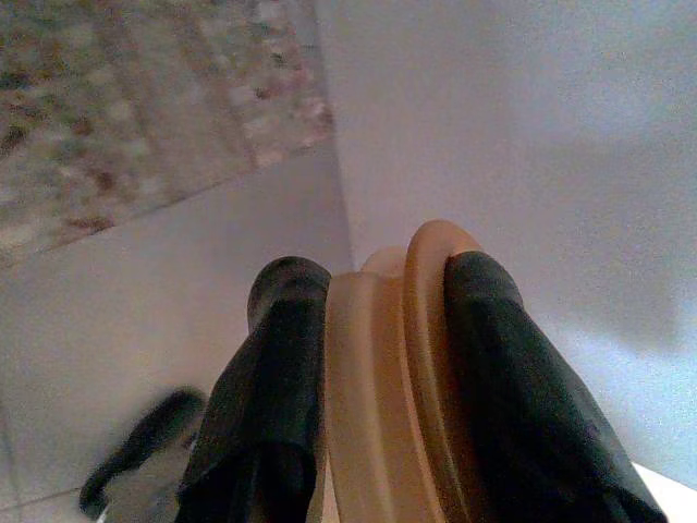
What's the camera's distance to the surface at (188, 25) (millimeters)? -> 587 millimeters.
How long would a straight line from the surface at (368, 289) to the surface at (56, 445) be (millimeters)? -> 648 millimeters.
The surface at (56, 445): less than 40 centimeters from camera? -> No.
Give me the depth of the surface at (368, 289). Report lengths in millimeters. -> 82 millimeters.
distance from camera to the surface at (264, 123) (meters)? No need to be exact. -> 0.63 meters.
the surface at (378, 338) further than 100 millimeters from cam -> No.
